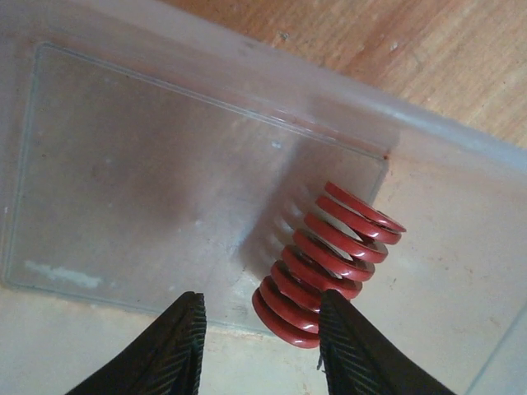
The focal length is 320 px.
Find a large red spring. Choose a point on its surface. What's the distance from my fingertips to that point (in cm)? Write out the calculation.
Where the fingertips would meet: pixel (263, 306), depth ~ 9.6 cm
Large red spring: pixel (311, 267), depth ~ 10.4 cm
Forward = object depth - fingertip depth = 10.4 - 9.6 = 0.8 cm
Right of the fingertips ~ 1.6 cm
Down from the fingertips ~ -1.0 cm
Total distance = sqrt(forward**2 + right**2 + down**2) = sqrt(0.8**2 + 1.6**2 + (-1.0)**2) = 2.0 cm
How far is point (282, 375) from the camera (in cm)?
15.2
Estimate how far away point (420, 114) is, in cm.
11.9
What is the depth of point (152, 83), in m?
0.102
